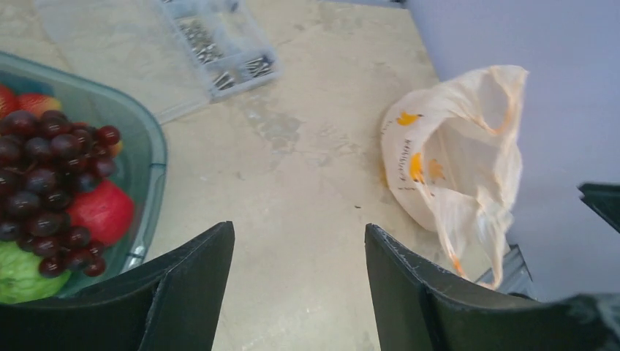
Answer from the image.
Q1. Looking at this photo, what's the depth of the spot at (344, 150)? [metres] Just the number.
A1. 0.607

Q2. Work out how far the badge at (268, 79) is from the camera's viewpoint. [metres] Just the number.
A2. not visible

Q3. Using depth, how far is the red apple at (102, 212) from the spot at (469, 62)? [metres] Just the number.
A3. 0.843

